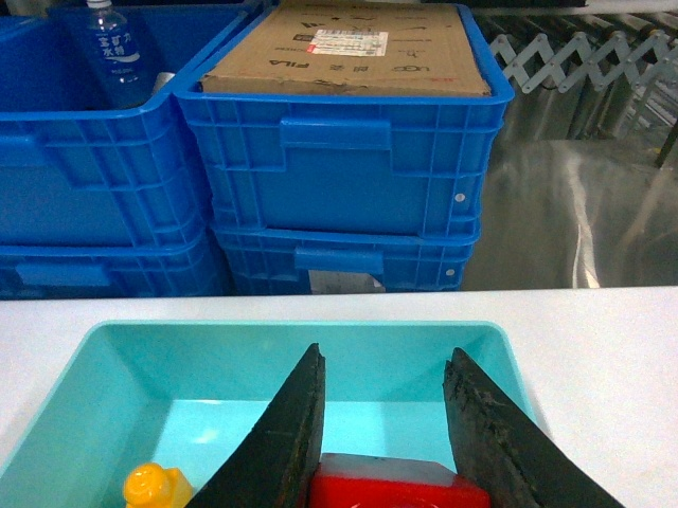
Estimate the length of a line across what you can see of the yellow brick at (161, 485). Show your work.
True span ≈ 4.8 cm
Edges: (124, 485), (191, 485)
Span in the image = 191 - 124 = 67 px
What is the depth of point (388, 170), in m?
0.43
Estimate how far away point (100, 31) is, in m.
0.61
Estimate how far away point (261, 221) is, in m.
0.48
